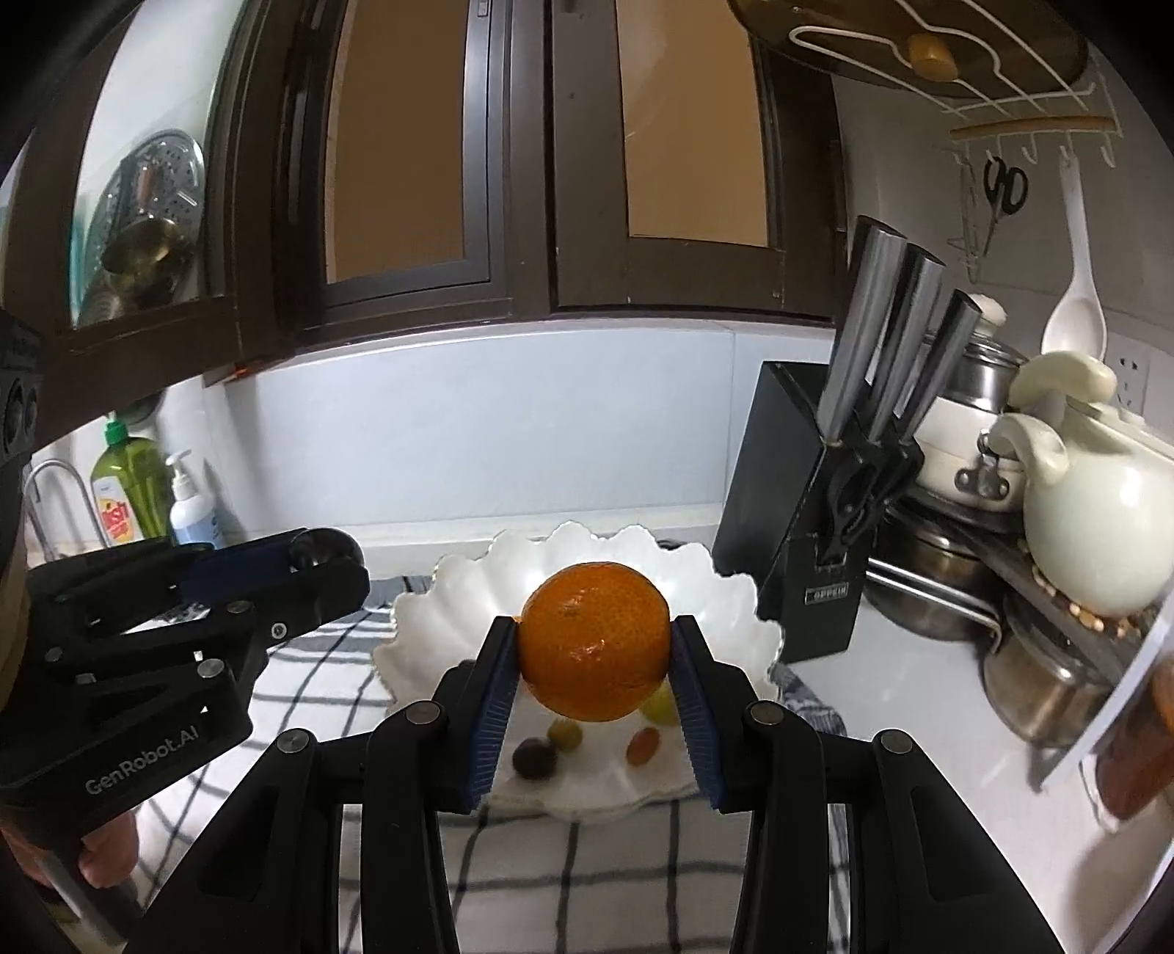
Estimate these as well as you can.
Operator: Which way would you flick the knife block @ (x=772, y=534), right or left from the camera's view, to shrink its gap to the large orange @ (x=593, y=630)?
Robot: Left.
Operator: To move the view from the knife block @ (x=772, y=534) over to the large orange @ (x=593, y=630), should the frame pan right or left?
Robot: Left.
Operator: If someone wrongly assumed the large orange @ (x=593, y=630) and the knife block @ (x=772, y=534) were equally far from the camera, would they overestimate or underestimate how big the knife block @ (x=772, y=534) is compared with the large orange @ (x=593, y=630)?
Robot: Underestimate.
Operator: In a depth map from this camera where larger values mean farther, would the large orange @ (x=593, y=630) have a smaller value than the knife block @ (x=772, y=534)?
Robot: Yes.
